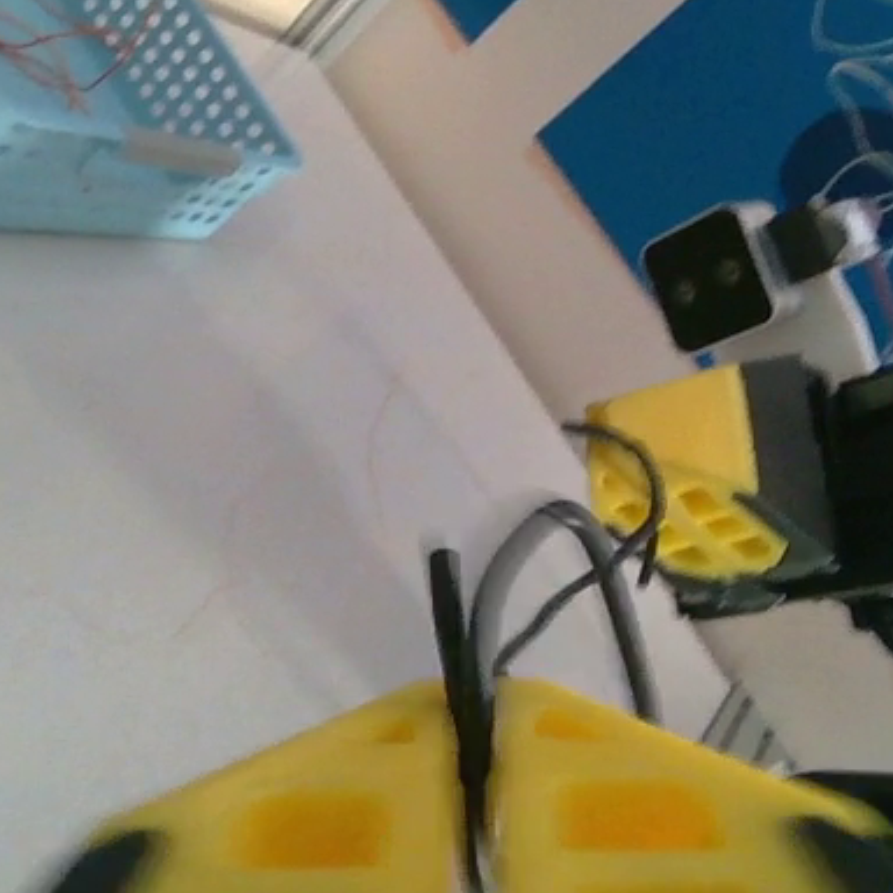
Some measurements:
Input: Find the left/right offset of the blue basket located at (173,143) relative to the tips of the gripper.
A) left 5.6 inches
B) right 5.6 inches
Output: A
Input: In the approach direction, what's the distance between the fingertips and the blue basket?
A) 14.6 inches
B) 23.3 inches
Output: A
